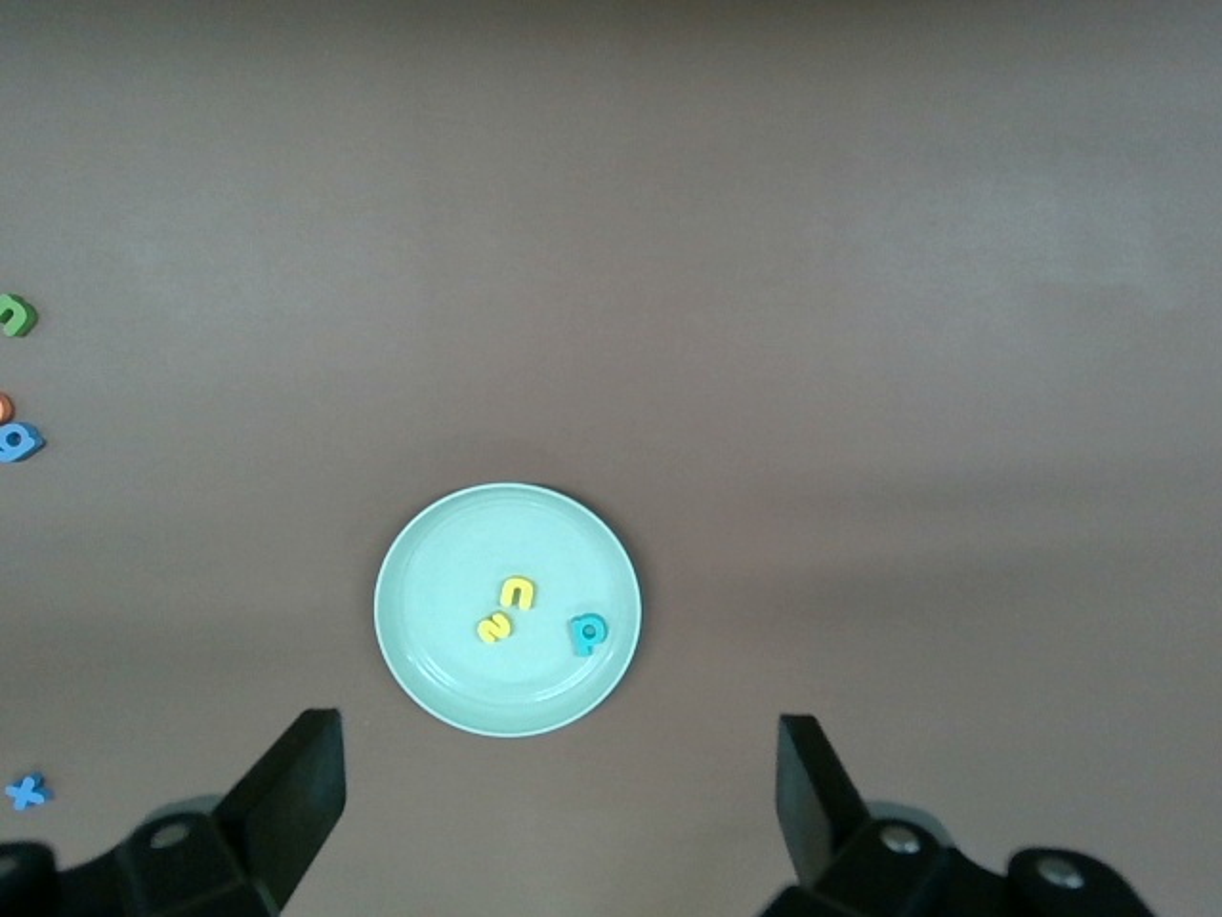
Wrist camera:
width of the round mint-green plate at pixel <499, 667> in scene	20 cm
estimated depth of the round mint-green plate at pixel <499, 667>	58 cm
